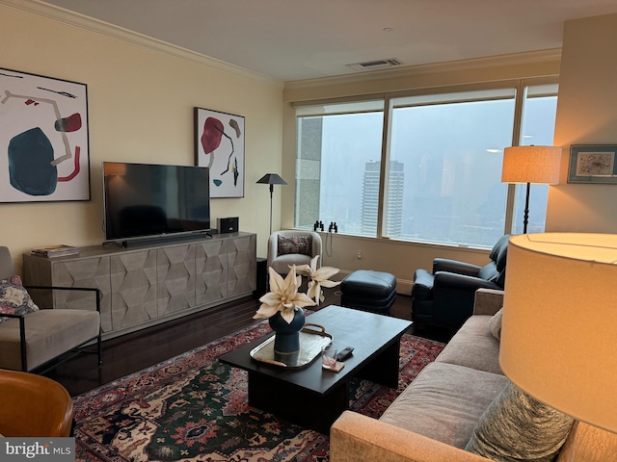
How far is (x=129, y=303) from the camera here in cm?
378

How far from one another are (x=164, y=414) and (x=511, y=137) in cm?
428

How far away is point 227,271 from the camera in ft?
15.6

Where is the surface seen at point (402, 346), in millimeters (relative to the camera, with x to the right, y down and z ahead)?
(803, 984, 3633)

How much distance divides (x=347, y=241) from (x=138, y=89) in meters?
3.13

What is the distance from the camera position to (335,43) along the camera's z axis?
4242 millimetres

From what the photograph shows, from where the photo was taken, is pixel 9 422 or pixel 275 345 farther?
pixel 275 345

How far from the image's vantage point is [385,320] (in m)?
3.08

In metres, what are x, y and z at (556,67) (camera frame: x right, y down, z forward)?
(2.48, -1.63, 4.25)

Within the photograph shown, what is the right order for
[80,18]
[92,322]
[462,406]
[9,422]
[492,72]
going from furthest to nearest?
[492,72] → [80,18] → [92,322] → [462,406] → [9,422]

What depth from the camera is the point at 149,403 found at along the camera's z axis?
2.63 metres

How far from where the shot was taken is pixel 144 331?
12.7 ft

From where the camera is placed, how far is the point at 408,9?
3354 mm

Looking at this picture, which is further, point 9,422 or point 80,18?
point 80,18

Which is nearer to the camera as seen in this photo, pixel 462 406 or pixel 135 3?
pixel 462 406

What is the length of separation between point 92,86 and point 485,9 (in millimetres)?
3413

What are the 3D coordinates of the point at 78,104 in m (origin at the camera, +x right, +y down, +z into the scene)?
(-2.03, -1.12, 3.76)

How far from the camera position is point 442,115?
16.7ft

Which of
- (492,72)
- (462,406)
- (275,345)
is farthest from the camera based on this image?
(492,72)

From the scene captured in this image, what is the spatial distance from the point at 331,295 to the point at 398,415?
11.4 ft

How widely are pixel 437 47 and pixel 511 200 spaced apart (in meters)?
1.81

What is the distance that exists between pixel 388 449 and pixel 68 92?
3799 millimetres

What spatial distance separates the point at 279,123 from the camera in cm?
611
